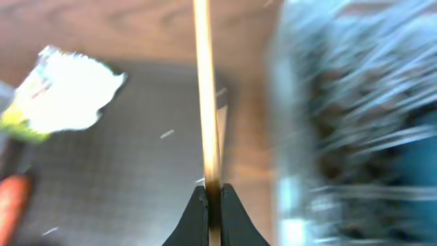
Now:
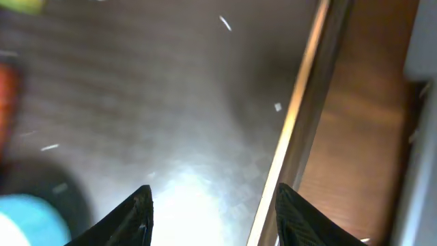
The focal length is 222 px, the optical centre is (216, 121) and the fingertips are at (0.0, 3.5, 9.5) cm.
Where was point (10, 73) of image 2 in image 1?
[26, 181]
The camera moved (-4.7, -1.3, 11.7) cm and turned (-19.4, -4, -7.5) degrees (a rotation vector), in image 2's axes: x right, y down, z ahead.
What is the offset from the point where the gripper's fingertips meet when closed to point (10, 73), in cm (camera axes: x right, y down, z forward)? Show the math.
Match in image 1: (26, 181)
Lens distortion: small
Without the rotation = (26, 181) rotated by (19.4, 4, 7.5) degrees = (53, 81)
Parallax in x = 53 − 10 = 43 px
Pixels from centre = 53 − 216 = -163 px
Depth = (focal length × move right − pixels from centre × move ahead) / parallax = (222 × (-4.7) − (-163) × 11.7) / 43 = (-1043.4 − (-1907.1)) / 43 = 863.7 / 43 = 20.1 cm
Right of the camera ≈ -18.8 cm
Down from the camera ≈ -4.5 cm
Offset = (right, down, depth) − fingertips = (-18.8, -4.5, 20.1) − (0.0, 3.5, 9.5) = (-18.8, -8.0, 10.6) cm
Between the fingers? no
